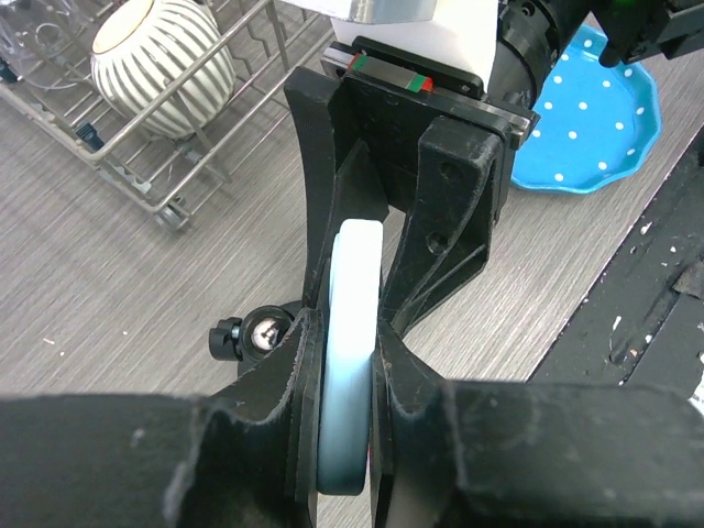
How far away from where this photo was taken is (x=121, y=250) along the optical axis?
1.285 feet

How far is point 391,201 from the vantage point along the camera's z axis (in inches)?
8.76

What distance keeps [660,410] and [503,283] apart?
0.35m

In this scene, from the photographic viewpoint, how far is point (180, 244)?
15.41 inches

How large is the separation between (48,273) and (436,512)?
17.56 inches

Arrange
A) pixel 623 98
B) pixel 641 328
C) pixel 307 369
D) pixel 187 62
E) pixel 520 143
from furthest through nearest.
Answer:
pixel 623 98, pixel 641 328, pixel 187 62, pixel 520 143, pixel 307 369

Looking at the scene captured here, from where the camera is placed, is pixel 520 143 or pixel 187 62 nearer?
pixel 520 143

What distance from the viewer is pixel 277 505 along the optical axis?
0.06m

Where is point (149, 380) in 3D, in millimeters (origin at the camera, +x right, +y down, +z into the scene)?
(-170, 95, 357)

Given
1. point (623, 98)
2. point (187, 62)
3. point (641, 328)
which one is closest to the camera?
point (187, 62)

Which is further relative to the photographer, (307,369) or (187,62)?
(187,62)

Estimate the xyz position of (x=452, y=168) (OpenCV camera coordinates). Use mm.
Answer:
(30, -30, 131)

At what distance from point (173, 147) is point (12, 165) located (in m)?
0.19

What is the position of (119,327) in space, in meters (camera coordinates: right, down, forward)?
(-0.202, 0.053, 0.370)

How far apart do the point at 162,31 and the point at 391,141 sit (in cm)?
22.0

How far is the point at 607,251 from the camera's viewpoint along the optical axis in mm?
376

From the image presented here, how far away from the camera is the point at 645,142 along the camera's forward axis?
38.4 cm

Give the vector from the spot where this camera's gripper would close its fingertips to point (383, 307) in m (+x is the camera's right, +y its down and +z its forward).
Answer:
(0.016, -0.001, 0.031)

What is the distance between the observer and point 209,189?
0.41 m

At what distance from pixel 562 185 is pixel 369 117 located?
289mm

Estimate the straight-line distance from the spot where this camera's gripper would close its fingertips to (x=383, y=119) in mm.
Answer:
73

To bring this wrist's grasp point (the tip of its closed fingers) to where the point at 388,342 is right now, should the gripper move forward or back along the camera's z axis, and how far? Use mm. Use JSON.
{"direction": "back", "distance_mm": 40}

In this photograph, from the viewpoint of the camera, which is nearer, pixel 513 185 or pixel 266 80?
pixel 513 185

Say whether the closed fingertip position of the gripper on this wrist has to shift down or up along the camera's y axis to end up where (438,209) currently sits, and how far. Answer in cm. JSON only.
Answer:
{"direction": "up", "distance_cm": 3.8}

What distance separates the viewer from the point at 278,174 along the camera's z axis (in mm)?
409

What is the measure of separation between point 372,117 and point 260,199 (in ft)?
0.86

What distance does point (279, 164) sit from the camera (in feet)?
1.35
